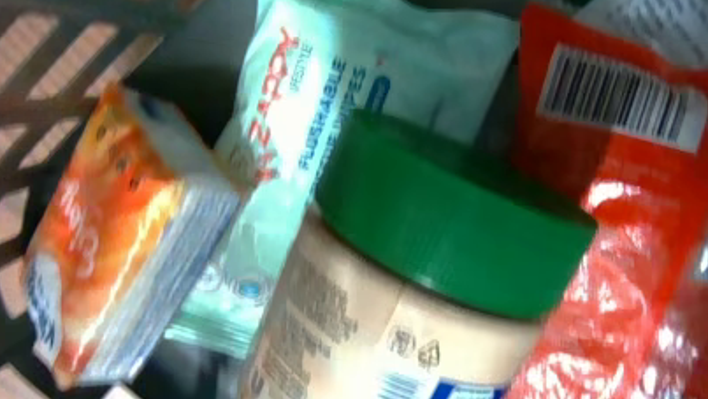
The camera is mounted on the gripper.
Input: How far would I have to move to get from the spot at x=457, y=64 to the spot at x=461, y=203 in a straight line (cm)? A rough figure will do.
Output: 7 cm
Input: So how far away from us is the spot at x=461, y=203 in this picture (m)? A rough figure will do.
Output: 0.11 m
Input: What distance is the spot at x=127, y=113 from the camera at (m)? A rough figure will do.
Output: 0.17 m
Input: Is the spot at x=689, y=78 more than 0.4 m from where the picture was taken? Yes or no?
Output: no
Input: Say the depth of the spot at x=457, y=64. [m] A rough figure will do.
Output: 0.16 m
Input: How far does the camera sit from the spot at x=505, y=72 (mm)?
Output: 168 mm
